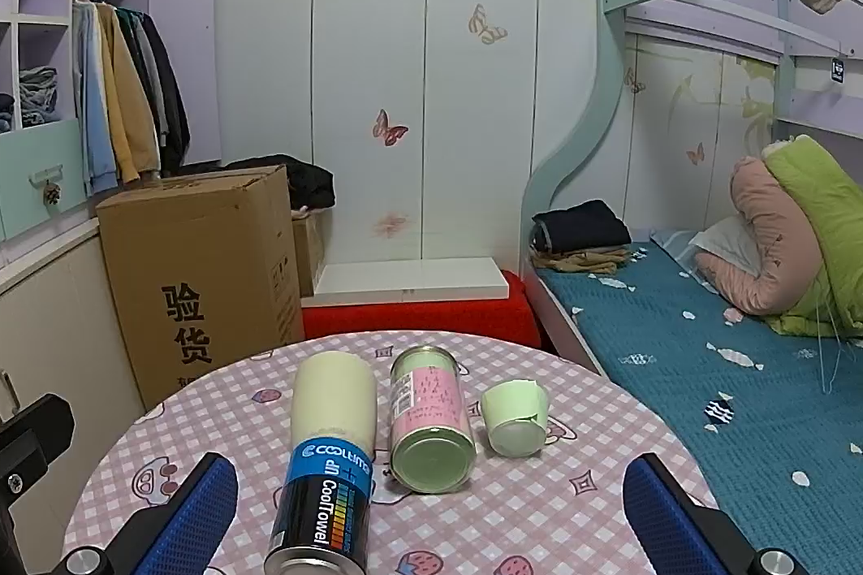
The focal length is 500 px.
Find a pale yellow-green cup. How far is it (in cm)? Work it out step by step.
Location: (512, 409)
Edge pixels: (514, 379), (514, 456)
Apparent size = 456 - 379 = 77 px
Physical size ≈ 6.7 cm
Distance = focal length · physical size / apparent size = 500 · 6.7 / 77 = 43.5 cm
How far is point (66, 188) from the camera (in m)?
1.003
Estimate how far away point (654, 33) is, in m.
1.507
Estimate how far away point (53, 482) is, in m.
0.812
